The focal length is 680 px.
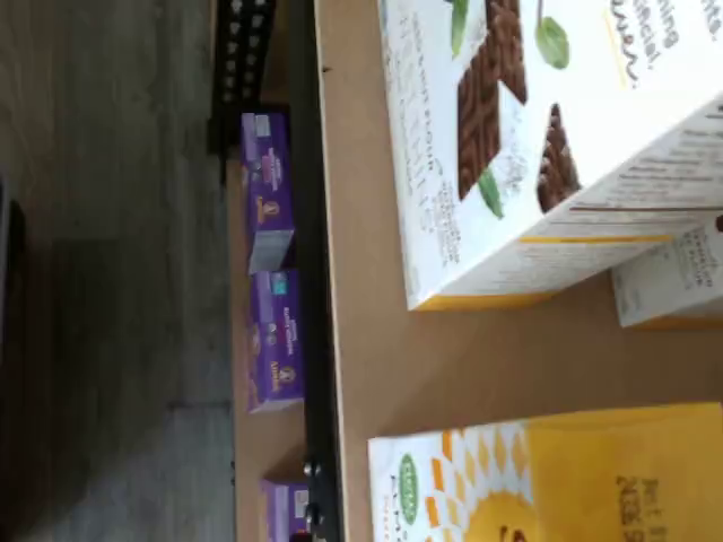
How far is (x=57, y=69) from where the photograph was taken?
1.015 meters

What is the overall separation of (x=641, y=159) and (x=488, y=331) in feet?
0.485

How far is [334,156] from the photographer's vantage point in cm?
27.9

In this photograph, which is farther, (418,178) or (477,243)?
(418,178)

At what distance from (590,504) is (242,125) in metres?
0.707

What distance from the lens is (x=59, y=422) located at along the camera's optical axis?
0.893 m

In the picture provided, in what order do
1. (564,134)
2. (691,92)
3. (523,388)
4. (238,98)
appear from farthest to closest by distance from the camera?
(238,98)
(523,388)
(564,134)
(691,92)

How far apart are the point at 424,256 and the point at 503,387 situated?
66 mm

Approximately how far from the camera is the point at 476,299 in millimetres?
255

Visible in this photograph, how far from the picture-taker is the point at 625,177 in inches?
5.59

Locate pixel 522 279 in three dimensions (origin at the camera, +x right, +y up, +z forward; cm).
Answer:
(5.1, 0.1, 22.8)

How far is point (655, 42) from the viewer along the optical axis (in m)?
0.121

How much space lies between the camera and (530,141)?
0.166 meters

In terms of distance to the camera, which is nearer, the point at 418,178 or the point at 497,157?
the point at 497,157

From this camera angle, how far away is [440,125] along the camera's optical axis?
0.223 m

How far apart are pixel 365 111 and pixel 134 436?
0.751 metres

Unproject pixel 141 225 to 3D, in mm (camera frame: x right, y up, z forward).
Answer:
(-331, 84, 986)
